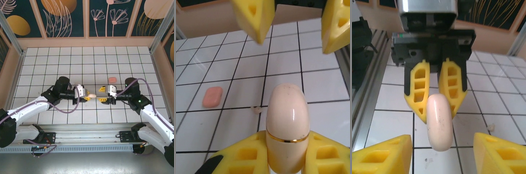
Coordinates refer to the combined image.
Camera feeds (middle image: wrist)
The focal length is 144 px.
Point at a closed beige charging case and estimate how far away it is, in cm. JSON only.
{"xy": [286, 127], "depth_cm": 6.3}
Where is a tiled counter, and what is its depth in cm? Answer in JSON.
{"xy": [318, 61], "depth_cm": 40.0}
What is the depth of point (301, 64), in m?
0.406
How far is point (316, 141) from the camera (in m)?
0.074
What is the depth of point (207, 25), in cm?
66.2
